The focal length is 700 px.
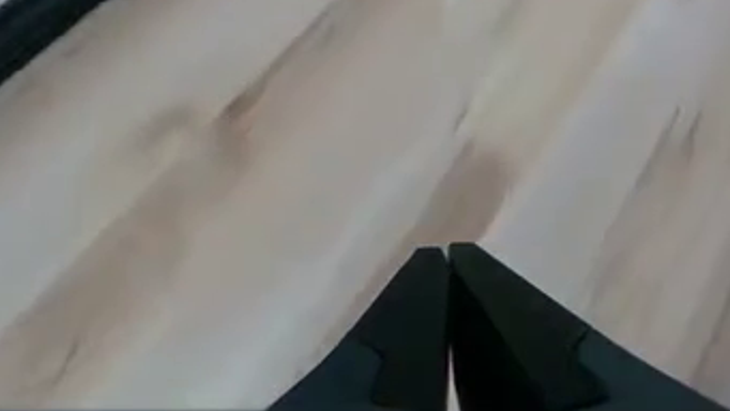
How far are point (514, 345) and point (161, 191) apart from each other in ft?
0.845

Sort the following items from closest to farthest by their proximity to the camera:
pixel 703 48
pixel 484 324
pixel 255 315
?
1. pixel 484 324
2. pixel 255 315
3. pixel 703 48

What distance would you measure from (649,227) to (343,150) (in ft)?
0.461

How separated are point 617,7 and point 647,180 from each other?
10.9cm

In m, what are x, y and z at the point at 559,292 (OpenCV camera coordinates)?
(0.081, 0.036, 0.290)

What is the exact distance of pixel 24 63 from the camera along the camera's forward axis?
0.335 m

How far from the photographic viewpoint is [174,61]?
1.113ft

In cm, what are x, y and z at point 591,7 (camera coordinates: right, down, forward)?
(12.3, -10.7, 36.6)

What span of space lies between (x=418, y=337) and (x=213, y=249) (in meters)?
0.232

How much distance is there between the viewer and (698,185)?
31.5 cm

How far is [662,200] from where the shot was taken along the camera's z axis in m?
0.311

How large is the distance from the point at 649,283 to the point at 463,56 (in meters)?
0.140

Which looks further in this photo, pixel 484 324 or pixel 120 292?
pixel 120 292

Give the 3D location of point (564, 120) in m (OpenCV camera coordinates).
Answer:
(0.096, -0.041, 0.330)

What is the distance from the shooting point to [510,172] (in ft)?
1.038

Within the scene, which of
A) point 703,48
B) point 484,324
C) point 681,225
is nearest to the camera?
point 484,324

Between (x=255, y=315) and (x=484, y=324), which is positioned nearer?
(x=484, y=324)

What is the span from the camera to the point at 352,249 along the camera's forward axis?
0.297 meters

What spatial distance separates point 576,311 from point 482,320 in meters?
0.220

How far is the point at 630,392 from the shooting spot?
0.062 m

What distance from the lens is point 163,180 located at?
0.309 metres

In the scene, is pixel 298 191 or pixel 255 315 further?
pixel 298 191

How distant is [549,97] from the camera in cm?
33.7
